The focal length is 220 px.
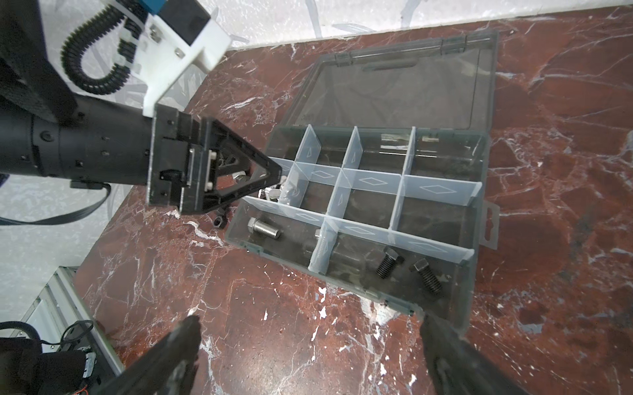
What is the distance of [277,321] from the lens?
11.67 inches

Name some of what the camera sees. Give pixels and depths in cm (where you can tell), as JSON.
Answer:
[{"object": "silver screw", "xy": [264, 227], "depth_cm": 34.2}, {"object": "grey organizer case", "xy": [342, 283]}, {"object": "small black fastener", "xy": [220, 221], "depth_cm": 40.4}]

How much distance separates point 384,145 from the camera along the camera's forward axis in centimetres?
32.0

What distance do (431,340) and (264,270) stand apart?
10.91 inches

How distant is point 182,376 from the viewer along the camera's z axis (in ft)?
0.27

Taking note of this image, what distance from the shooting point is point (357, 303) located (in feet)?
0.88

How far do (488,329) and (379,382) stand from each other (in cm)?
11.8

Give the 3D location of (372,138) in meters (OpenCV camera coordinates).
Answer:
(0.092, -0.081, 0.318)

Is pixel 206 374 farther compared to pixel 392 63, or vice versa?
pixel 392 63

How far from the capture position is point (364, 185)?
1.000 feet

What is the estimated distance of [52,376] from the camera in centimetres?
33.3

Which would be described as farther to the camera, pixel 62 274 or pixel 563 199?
pixel 62 274

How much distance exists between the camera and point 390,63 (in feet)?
1.31

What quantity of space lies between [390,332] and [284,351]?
0.13 m

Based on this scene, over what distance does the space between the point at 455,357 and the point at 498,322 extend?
20.6cm

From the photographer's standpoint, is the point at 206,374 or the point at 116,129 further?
the point at 206,374

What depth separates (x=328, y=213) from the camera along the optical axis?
26.7 centimetres

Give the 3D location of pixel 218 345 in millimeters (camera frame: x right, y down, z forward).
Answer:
(-127, 194, 316)
